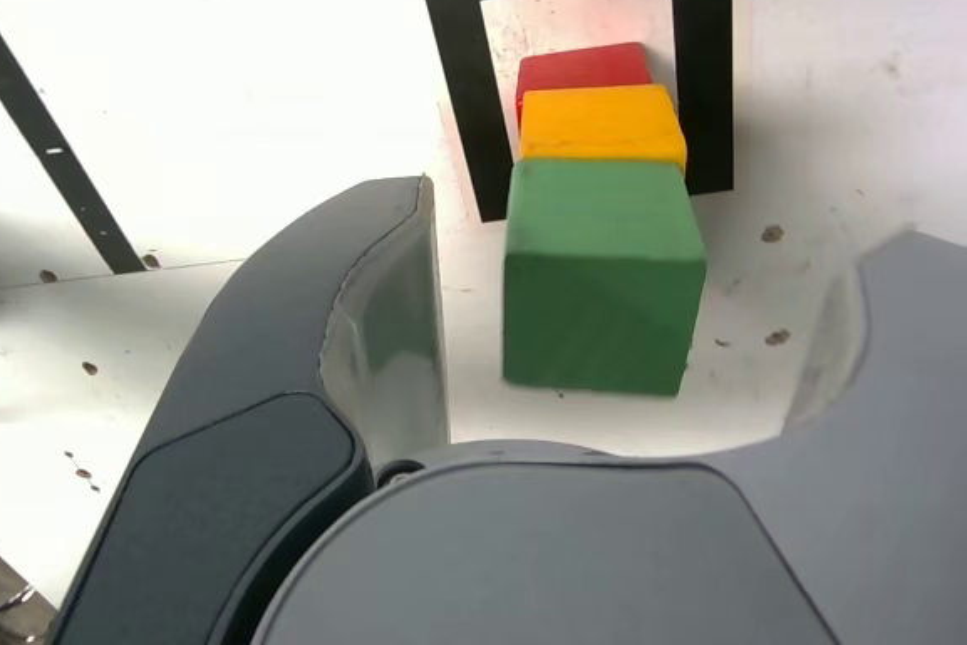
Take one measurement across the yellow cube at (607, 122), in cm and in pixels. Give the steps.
Real size ≈ 4.1 cm
Endpoints: (523, 117), (678, 128)
Apparent size = sqrt((678 - 523)^2 + (128 - 117)^2) = 155 px
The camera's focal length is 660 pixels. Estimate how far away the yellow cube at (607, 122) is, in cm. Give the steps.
Distance = focal length * real size / apparent size = 660 * 4.1 / 155 = 17.5 cm
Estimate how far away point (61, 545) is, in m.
0.518
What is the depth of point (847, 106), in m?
0.222
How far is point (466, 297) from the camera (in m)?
0.298
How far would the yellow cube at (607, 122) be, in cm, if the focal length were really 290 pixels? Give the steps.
Distance = focal length * real size / apparent size = 290 * 4.1 / 155 = 7.7 cm
